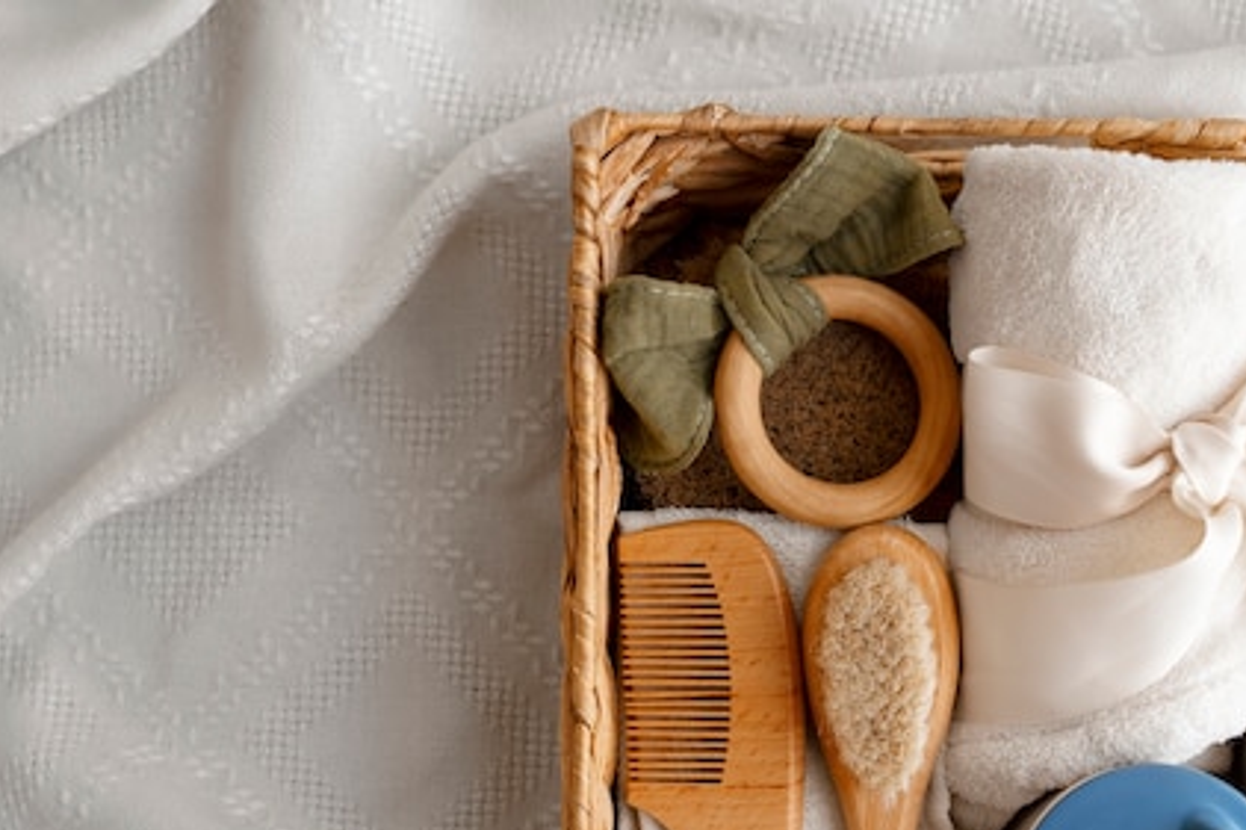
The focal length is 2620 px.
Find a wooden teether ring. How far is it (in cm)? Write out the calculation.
Position in the image: (875, 488)
Opposite edges: (751, 488), (946, 341)
Apparent size = sqrt((946 - 751)**2 + (488 - 341)**2) = 244 px
Actual size ~ 6.9 cm
Distance = focal length * actual size / apparent size = 2620 * 6.9 / 244 = 74.1 cm
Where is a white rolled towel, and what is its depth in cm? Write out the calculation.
Position in the image: (1173, 358)
Opposite edges: (1102, 766), (1144, 158)
Apparent size = sqrt((1144 - 1102)**2 + (766 - 158)**2) = 609 px
Actual size ~ 16.6 cm
Distance = focal length * actual size / apparent size = 2620 * 16.6 / 609 = 71.4 cm
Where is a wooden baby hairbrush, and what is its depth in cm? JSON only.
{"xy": [881, 769], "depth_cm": 72.0}
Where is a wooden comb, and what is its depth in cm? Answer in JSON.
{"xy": [716, 751], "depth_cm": 73.1}
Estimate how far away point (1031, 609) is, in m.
0.715
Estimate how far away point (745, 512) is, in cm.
75.1
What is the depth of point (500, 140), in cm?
78.7
